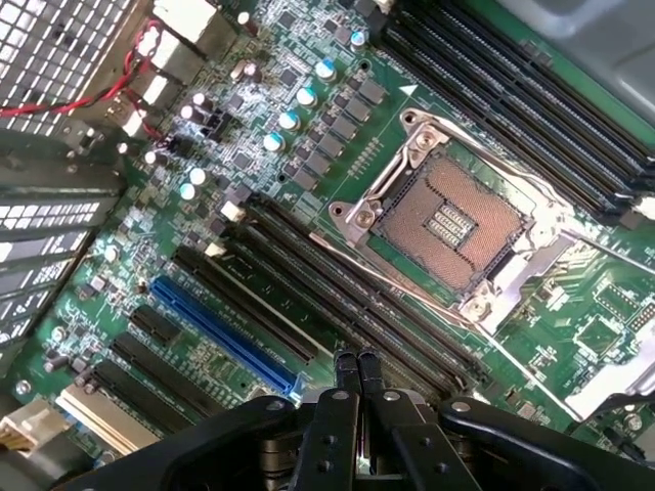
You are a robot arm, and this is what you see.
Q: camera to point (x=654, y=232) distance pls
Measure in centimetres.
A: Estimated at 18.6 cm.
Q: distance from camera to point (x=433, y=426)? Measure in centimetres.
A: 9.1 cm, roughly.
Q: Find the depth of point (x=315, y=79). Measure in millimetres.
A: 193 mm, roughly.
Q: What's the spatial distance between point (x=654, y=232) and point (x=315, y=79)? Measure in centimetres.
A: I'd say 17.5 cm.
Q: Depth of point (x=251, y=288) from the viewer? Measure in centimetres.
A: Maybe 17.9 cm.
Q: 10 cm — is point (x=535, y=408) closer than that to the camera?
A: no
